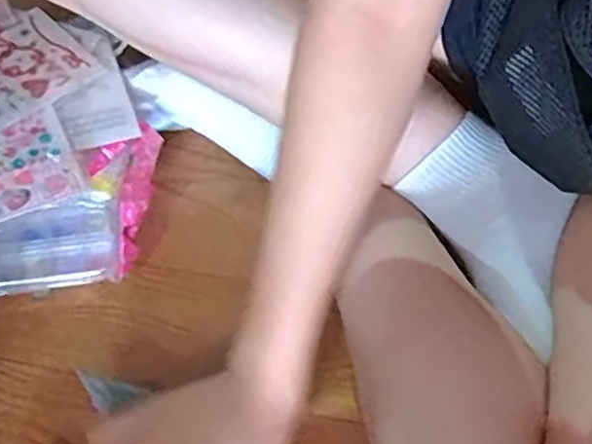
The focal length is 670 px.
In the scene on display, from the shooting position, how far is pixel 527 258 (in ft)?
1.323

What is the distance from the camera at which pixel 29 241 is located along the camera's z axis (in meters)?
0.471

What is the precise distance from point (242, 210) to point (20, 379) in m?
0.182

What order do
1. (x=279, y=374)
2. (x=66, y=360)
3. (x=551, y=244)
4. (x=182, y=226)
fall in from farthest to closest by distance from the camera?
1. (x=182, y=226)
2. (x=66, y=360)
3. (x=551, y=244)
4. (x=279, y=374)

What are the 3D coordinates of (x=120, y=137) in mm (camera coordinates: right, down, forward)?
(-113, -55, 452)

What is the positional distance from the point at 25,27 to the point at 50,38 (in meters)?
0.018

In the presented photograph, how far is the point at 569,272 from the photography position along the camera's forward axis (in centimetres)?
37.8

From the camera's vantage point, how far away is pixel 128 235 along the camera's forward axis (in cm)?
45.5

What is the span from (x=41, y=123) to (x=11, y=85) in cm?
3.4

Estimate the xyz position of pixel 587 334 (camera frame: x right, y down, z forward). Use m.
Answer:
(0.154, 0.060, 0.344)

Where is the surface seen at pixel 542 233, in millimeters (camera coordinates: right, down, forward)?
(152, 7, 404)

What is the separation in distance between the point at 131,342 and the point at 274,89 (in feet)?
0.625

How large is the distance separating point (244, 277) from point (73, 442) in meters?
0.148

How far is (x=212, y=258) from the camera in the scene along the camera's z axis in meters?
0.487

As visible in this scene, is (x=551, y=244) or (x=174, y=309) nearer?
(x=551, y=244)

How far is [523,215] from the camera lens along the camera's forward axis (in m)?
0.411

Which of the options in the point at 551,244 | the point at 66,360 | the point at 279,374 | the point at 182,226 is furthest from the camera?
the point at 182,226

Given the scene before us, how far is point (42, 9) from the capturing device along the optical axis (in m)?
0.495

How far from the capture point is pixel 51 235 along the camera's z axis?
0.472m

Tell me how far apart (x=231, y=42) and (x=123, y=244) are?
0.487 ft

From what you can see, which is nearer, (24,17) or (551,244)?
(551,244)

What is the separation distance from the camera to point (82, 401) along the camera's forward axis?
436 millimetres
